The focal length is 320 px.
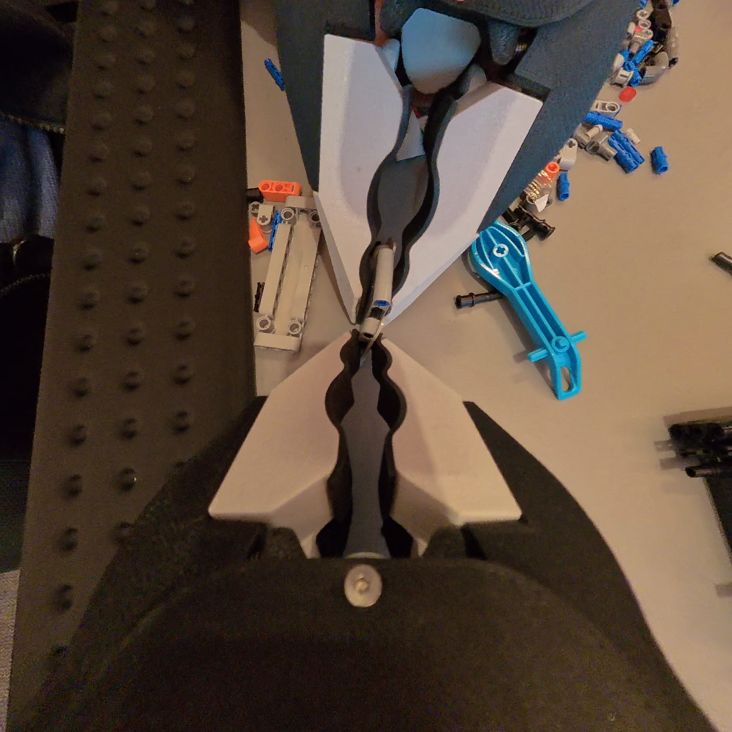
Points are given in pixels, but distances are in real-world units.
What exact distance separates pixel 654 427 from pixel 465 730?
6.70 inches

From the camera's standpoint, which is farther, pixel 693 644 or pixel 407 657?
pixel 693 644

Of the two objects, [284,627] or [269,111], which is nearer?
[284,627]

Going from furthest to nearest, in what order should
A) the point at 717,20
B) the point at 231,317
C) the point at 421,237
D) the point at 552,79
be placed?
the point at 717,20 > the point at 231,317 > the point at 421,237 > the point at 552,79

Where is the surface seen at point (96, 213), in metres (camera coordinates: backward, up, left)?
(-0.167, 0.080, 0.141)

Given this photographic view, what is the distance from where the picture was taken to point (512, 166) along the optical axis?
0.338ft

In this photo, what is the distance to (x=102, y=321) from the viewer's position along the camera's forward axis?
0.154 metres

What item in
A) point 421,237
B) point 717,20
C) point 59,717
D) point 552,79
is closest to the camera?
point 59,717

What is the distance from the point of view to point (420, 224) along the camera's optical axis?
0.398 feet

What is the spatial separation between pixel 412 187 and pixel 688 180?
6.10 inches

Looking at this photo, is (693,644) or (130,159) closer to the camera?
(693,644)

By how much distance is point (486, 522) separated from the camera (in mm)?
63

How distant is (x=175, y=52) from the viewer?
18.9cm

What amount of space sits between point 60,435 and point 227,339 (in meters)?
0.083

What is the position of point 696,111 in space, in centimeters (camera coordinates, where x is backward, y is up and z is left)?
(-18.8, 15.1, -19.6)

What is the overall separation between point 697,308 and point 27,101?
15.54 inches

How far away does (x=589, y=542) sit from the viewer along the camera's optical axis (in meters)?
0.059

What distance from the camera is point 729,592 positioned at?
13.5 cm

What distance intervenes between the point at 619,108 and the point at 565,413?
179 millimetres

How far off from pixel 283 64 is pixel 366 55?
0.024 m

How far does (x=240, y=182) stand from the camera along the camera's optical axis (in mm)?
183

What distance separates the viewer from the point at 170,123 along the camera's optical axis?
7.02 inches

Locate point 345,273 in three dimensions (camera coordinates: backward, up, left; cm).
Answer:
(-13.4, 3.9, 0.8)
